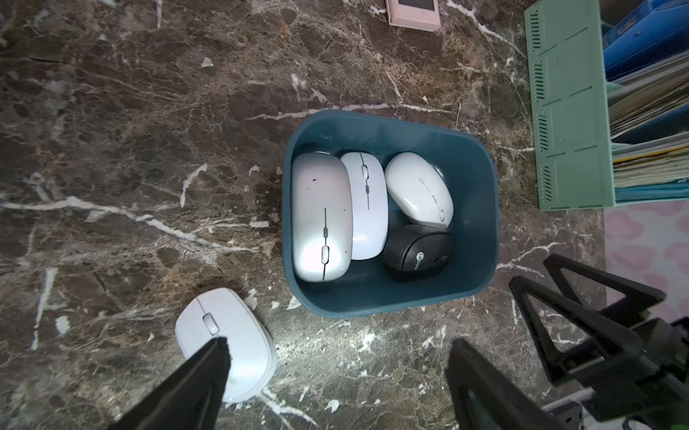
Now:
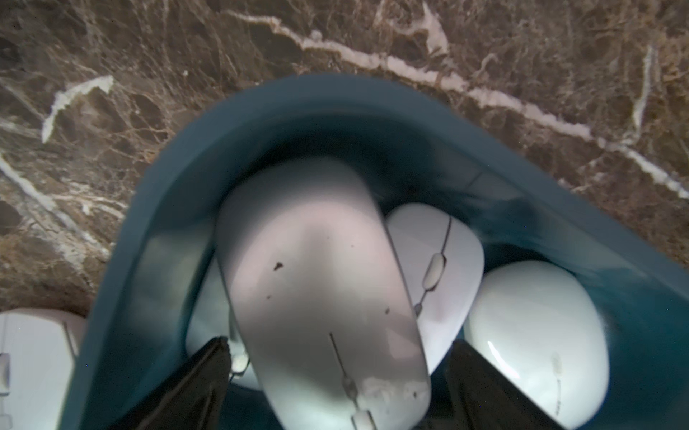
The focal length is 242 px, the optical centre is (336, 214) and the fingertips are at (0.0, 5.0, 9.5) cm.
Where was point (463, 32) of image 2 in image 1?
[328, 91]
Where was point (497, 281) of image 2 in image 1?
[389, 169]
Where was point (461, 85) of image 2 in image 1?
[337, 108]
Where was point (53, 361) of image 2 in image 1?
[232, 304]
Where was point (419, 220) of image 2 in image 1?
[349, 157]
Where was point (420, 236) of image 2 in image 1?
[353, 162]
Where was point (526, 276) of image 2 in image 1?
[397, 161]
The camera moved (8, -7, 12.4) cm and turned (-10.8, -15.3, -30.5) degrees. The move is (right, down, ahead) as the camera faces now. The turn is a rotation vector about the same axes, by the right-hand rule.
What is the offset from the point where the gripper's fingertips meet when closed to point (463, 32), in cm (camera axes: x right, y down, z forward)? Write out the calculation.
Match in image 1: (328, 91)
Lens distortion: small, but non-square pixels can throw off triangulation
Depth by eye ≈ 10.2 cm
Right of the camera ≈ 5.4 cm
Down from the camera ≈ -7.2 cm
Offset = (right, down, depth) − fingertips = (5.4, -7.2, 10.2) − (0.0, 5.0, 9.5) = (5.4, -12.2, 0.7) cm
Would closing now pinch that exact spot? no
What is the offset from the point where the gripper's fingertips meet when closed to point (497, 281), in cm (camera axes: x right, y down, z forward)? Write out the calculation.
Match in image 1: (389, 169)
Lens distortion: small
With the camera's turn undone = (389, 169) rotated by (10.8, 15.3, 30.5) degrees = (496, 172)
Shift in y = 172 − 281 = -109 px
Pixels from centre = 172 − 214 = -42 px
Depth = (focal length × move down − pixels from centre × move ahead) ÷ shift = (242 × (-7) − (-42) × 12.4) ÷ (-109) = (-1694 − (-520.8)) ÷ (-109) = -1173.2 ÷ (-109) = 10.8 cm
Right of the camera ≈ 7.2 cm
Down from the camera ≈ 2.8 cm
Offset = (right, down, depth) − fingertips = (7.2, 2.8, 10.8) − (0.0, 5.0, 9.5) = (7.2, -2.2, 1.3) cm
Would closing now pinch that exact spot? no
